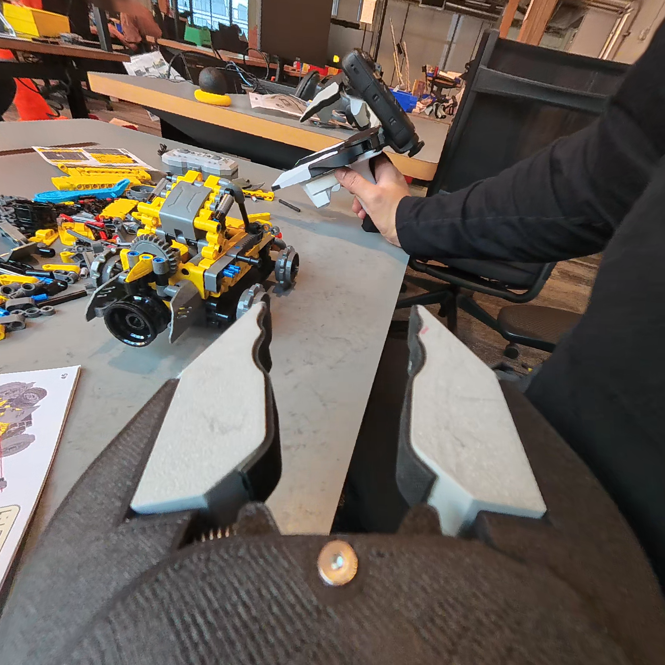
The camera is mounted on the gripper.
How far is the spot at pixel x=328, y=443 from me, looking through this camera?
Around 193 millimetres

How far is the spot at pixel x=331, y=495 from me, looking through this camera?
Around 169 millimetres

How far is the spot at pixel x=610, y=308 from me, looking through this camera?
Around 168 millimetres

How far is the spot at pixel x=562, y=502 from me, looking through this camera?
Around 60 millimetres

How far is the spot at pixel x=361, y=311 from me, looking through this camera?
Around 311 millimetres

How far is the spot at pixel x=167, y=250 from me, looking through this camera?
Around 203 millimetres

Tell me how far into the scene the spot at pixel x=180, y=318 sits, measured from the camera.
Around 207 millimetres

